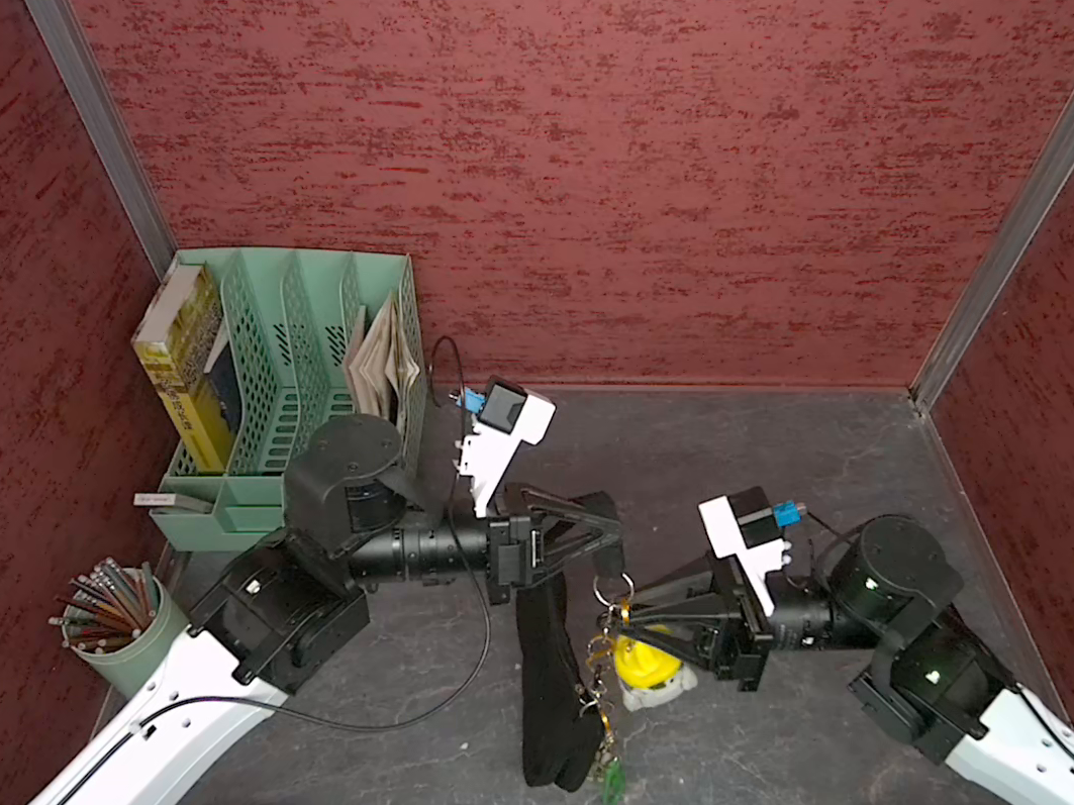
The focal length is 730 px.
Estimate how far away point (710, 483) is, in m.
1.129
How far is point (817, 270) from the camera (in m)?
1.088
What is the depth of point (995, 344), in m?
1.097
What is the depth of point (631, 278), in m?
1.100
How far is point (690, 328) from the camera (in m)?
1.177
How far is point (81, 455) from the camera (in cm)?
89.1
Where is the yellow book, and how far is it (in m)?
(172, 343), 0.922 m
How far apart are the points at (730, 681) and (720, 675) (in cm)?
0.9
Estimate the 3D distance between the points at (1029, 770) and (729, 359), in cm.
83.9
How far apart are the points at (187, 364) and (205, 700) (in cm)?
66.0
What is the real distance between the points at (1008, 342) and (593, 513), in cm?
85.7
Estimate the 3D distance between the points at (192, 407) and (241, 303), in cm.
17.0
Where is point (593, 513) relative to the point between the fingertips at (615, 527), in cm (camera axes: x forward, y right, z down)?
-1.1, -1.7, -1.1
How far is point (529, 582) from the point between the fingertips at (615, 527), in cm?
7.7
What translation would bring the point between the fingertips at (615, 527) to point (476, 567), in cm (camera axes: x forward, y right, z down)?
-3.7, -10.0, 2.4
